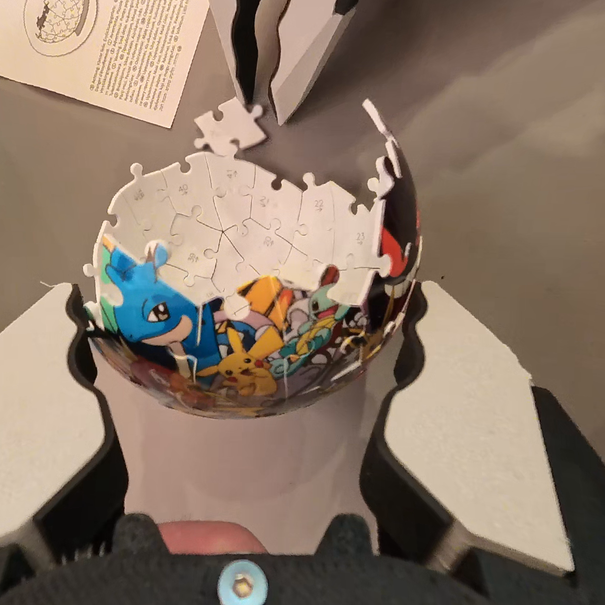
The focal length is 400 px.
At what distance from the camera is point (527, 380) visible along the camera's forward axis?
3.60 inches

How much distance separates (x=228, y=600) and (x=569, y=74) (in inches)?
9.59

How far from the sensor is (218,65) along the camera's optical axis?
0.700 ft

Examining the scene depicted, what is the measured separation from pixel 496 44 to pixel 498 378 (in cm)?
18.3

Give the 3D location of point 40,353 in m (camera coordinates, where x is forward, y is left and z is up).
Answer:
(0.083, 0.059, -0.012)

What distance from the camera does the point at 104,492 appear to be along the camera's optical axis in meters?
0.065

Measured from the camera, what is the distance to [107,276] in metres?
0.092

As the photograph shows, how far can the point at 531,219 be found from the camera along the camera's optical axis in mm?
207

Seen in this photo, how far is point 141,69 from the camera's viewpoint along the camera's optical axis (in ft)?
0.710

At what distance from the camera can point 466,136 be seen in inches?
8.16

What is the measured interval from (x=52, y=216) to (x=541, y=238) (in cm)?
26.1

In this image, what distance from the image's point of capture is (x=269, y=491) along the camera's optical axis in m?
0.221

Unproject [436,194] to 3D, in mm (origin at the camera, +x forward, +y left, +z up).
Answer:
(209, -63, 52)

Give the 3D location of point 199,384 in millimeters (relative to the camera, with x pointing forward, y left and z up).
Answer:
(101, 27, -21)

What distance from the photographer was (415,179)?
0.687ft
